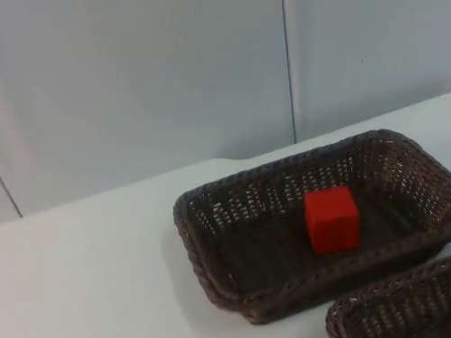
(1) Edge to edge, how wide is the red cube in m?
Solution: About 0.055 metres.
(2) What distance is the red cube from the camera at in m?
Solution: Roughly 0.566 metres.
